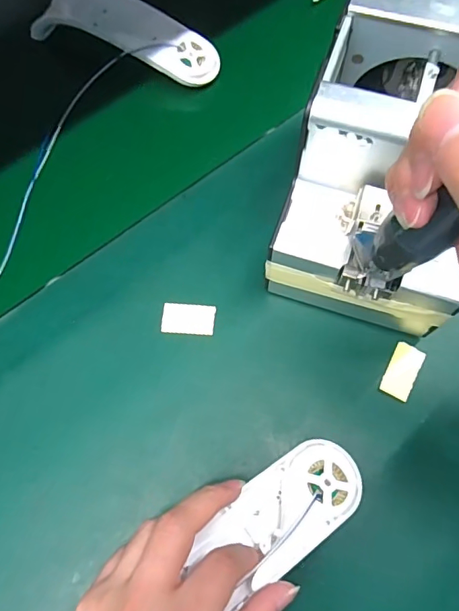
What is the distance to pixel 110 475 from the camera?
13.59 inches

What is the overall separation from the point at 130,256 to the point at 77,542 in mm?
215

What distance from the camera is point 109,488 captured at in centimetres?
34.3

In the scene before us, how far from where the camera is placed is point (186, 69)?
436 millimetres

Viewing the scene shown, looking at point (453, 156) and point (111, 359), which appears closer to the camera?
point (453, 156)

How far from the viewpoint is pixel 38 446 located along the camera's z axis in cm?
34.9

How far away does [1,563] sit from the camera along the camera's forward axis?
33.0 cm

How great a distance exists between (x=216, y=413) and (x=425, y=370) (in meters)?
0.160

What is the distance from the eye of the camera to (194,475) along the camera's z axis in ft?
1.119

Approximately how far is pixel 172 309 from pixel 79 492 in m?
0.148

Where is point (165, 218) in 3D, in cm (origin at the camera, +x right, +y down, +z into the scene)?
(-5.5, -7.5, 40.1)

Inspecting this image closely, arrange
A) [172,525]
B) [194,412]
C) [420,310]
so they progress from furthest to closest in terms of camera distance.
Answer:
1. [194,412]
2. [420,310]
3. [172,525]

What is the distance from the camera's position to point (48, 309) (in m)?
0.372

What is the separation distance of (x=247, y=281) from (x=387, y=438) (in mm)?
155

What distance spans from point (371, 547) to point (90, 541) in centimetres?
19.1

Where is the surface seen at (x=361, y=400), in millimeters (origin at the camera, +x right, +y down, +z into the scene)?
(96, 70, 349)

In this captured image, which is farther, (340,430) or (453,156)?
(340,430)

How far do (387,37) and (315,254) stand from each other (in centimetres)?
14.5

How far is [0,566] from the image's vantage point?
12.97 inches

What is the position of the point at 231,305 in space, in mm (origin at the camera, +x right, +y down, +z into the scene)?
(2, 0, 373)

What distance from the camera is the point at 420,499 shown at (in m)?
0.329

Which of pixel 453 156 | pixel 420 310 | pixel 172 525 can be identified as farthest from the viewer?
pixel 420 310

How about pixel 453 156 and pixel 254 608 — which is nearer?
pixel 453 156
